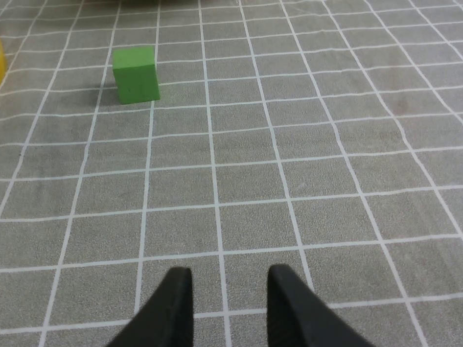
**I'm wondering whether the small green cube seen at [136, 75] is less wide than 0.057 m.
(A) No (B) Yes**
B

